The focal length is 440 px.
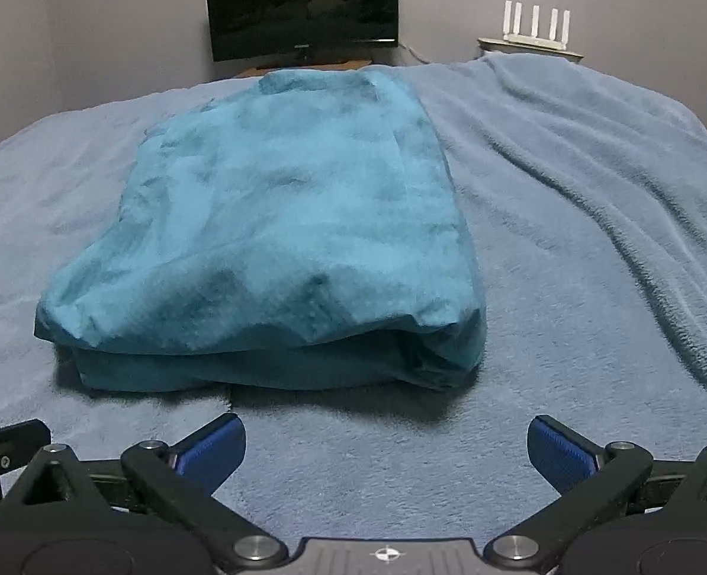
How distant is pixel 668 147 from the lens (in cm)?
41.1

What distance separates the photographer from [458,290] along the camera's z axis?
200 millimetres

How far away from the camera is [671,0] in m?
1.35

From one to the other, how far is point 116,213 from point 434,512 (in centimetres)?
40.6

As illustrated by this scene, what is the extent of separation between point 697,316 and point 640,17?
6.919ft

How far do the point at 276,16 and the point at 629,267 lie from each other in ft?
6.02

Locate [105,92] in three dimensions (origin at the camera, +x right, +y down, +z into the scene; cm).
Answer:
(-140.4, -109.5, 200.1)

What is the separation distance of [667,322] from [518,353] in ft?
0.36

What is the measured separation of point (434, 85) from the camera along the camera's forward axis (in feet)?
2.38

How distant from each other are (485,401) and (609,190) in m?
0.28

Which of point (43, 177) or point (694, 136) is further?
point (43, 177)

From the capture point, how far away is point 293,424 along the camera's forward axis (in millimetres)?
221

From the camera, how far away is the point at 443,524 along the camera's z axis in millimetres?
164

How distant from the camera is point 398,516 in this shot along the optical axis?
0.17 meters

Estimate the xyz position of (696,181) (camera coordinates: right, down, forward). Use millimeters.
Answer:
(349, -118, 343)

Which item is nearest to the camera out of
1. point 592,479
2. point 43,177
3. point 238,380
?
point 592,479

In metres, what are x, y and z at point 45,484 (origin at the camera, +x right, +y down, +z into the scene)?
(-0.066, 0.039, 0.068)

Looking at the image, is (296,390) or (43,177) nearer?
(296,390)

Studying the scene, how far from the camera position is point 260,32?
65.17 inches

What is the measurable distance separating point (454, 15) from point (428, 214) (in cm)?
187.3

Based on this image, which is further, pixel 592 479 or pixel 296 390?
pixel 296 390

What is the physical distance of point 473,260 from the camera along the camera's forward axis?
0.23m

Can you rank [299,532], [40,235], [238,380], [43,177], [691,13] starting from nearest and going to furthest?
[299,532] < [238,380] < [40,235] < [43,177] < [691,13]
